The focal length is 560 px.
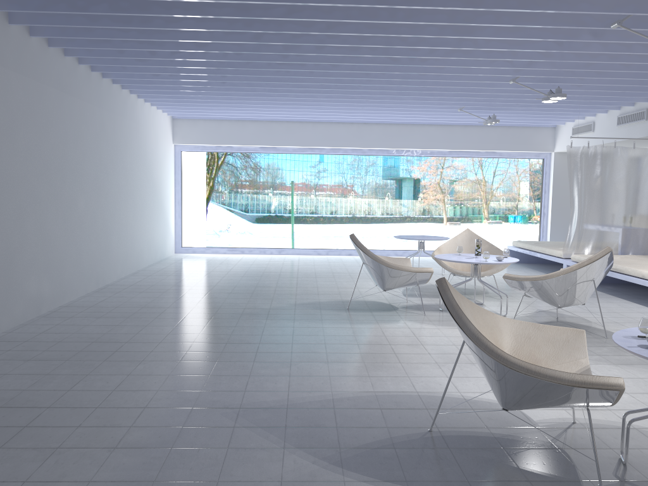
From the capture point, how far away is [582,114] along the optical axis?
8921 millimetres

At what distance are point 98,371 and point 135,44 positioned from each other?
316cm

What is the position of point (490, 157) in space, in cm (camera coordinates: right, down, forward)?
(311, -161, 1052)

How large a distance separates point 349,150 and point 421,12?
6146 millimetres

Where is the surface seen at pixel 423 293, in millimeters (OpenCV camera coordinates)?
(1161, 597, 6579)

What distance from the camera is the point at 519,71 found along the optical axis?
6054 millimetres

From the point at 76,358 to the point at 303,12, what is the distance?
9.76 ft

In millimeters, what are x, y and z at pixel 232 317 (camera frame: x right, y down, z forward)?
(-836, 686, 5133)

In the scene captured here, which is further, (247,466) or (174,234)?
(174,234)

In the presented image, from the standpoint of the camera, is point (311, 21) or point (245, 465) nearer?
point (245, 465)

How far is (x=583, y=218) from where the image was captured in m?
7.68

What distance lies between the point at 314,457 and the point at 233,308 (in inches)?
128

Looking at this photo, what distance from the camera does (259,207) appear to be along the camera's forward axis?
12059 mm

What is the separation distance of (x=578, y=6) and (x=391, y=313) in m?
3.01

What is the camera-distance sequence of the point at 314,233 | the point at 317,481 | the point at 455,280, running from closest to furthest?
the point at 317,481 < the point at 455,280 < the point at 314,233

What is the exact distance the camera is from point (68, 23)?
177 inches

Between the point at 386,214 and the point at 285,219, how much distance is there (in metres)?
2.21

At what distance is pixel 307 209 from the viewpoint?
1210 centimetres

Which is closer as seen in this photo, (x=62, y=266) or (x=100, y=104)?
(x=62, y=266)

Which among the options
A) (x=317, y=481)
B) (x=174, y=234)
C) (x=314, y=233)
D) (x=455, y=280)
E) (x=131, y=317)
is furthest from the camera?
(x=314, y=233)

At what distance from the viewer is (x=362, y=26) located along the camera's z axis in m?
4.59

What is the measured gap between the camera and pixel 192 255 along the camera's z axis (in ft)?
33.1

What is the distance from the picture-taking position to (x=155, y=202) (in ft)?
29.5
